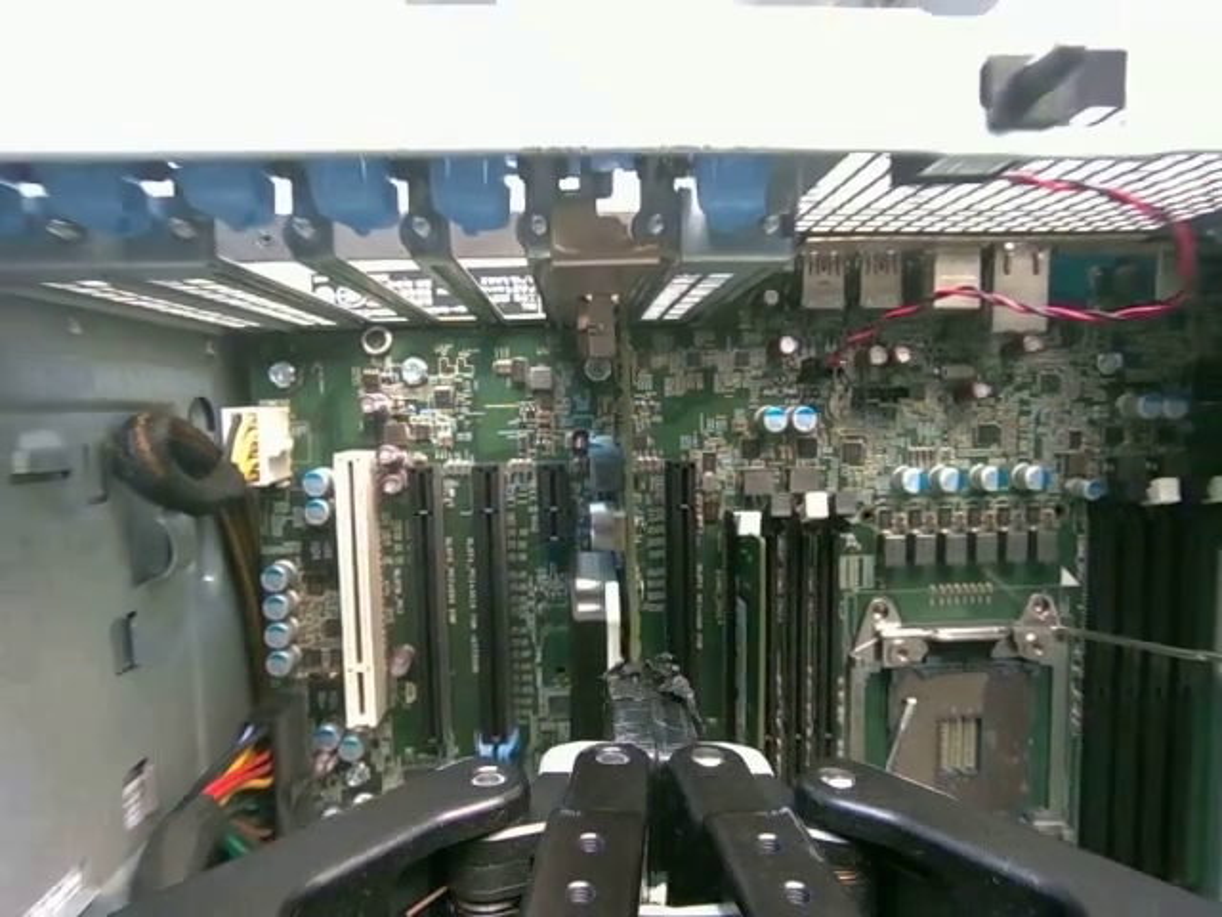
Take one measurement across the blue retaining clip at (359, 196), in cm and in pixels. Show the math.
Actual size: about 1.3 cm
Edge pixels: (312, 196), (396, 196)
Size in the image = 396 - 312 = 84 px
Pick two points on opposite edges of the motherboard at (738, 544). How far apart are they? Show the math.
Actual size: about 27.3 cm
Edge pixels: (264, 526), (1085, 558)
Size in the image = sqrt((1085 - 264)^2 + (558 - 526)^2) = 822 px
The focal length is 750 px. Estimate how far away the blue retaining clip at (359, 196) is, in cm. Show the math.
Depth = focal length * actual size / size in the image = 750 * 1.3 / 84 = 11.6 cm
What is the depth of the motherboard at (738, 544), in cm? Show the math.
Depth = focal length * actual size / size in the image = 750 * 27.3 / 822 = 24.9 cm
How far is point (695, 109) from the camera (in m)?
0.09
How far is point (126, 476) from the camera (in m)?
0.17
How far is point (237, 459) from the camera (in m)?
0.21
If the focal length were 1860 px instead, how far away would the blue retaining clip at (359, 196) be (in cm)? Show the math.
Depth = focal length * actual size / size in the image = 1860 * 1.3 / 84 = 28.8 cm
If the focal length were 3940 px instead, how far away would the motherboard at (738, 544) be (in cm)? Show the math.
Depth = focal length * actual size / size in the image = 3940 * 27.3 / 822 = 130.9 cm
